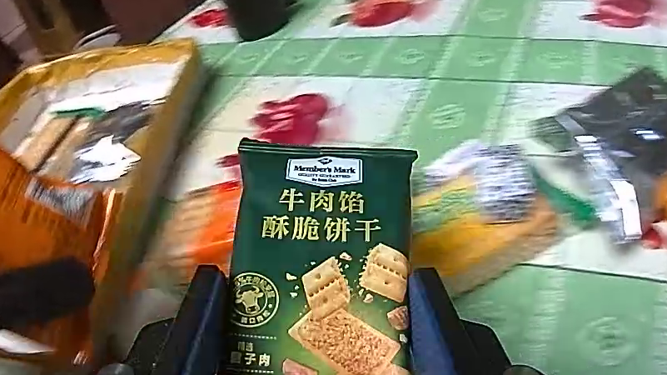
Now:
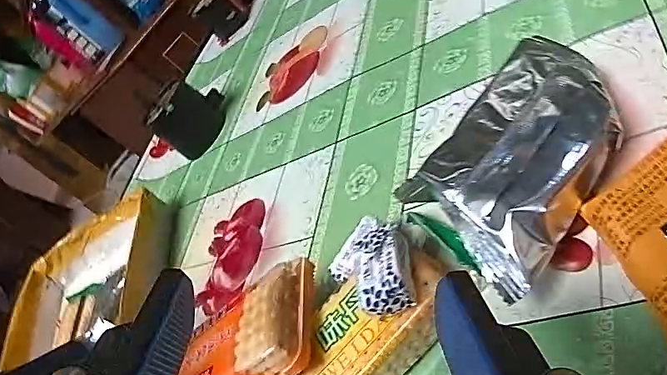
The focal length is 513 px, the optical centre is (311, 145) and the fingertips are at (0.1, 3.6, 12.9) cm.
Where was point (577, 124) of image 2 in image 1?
out of view
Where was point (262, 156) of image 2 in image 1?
[334, 62]
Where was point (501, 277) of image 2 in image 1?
[611, 221]
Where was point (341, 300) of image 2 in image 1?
[438, 197]
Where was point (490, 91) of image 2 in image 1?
[616, 89]
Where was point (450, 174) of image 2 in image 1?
[593, 128]
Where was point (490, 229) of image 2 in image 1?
[611, 179]
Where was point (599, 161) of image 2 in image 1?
out of view
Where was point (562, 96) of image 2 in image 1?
out of view
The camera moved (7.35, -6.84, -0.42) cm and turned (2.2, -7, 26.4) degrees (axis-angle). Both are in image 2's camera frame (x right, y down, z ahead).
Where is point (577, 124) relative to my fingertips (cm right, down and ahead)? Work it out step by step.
Match in image 1: out of view, so can't triangulate
Depth by eye ≈ 16.3 cm
Right of the camera ≈ 9.4 cm
Down from the camera ≈ -0.7 cm
Offset = (right, down, depth) - fingertips = (9.4, -0.7, 16.3) - (0.1, 3.6, 12.9) = (9.3, -4.3, 3.4) cm
Would the fingertips close on that exact spot? no
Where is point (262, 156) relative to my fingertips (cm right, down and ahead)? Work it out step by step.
Match in image 1: (334, 62)
Lens distortion: small
With the camera's turn undone = (334, 62) rotated by (-2.2, 7, -26.4) degrees = (360, 65)
Disparity in x = 360 - 262 = 98 px
Pixels from centre = 360 - 311 = 49 px
Depth = (focal length · move right - pixels from centre · move ahead) / disparity = (513 · 7.35 - 49 · (-0.42)) / 98 = (3770.55 - (-20.58)) / 98 = 3791.13 / 98 = 38.7 cm
Right of the camera = (x - centre x) · depth / focal length = (262 - 311) · 38.7 / 513 = -3.7 cm
Down from the camera = (y - centre y) · depth / focal length = (156 - 145) · 38.7 / 513 = 0.8 cm
Offset = (right, down, depth) - fingertips = (-3.7, 0.8, 38.7) - (0.1, 3.6, 12.9) = (-3.8, -2.8, 25.8) cm
Would the fingertips close on that exact spot? no
